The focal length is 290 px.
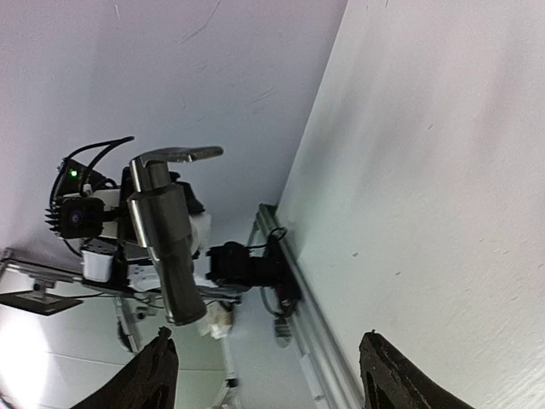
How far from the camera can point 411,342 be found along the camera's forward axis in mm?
279

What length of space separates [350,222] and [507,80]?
297mm

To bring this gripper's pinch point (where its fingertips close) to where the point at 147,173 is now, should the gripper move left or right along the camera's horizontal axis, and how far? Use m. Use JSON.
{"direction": "left", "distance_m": 0.110}

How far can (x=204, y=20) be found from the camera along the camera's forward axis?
1.616 ft

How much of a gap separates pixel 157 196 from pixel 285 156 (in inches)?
18.48

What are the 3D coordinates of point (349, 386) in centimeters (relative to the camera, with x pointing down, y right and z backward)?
(25.5, 11.7, -34.8)

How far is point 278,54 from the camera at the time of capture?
21.75 inches

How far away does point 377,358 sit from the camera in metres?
0.08

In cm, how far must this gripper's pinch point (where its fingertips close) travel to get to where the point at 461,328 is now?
23.8

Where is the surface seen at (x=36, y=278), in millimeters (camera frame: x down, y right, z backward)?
(219, -691, -675)

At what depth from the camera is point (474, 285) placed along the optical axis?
0.22 meters

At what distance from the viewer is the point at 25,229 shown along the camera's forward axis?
620mm

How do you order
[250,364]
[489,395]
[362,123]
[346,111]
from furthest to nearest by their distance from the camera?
[250,364] → [346,111] → [362,123] → [489,395]

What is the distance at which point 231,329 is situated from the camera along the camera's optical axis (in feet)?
3.00

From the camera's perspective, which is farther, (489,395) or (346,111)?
(346,111)

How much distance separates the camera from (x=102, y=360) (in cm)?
150.5

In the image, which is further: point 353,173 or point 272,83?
point 272,83

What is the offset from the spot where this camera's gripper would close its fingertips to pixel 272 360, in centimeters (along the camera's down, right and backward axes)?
(29.2, 1.2, -49.7)

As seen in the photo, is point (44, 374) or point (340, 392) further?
point (44, 374)

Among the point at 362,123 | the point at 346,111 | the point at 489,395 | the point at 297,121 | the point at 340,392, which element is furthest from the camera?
the point at 297,121

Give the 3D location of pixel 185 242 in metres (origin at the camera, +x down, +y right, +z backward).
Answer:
(0.032, -0.070, -0.245)

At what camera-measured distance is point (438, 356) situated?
0.786 ft

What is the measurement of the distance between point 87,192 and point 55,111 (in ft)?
1.27

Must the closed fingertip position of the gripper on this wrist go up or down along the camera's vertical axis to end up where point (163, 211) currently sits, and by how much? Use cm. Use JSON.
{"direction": "up", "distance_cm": 4.6}

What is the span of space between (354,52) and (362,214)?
0.30 metres

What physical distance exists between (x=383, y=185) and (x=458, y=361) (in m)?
0.24

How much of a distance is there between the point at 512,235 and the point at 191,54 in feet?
1.94
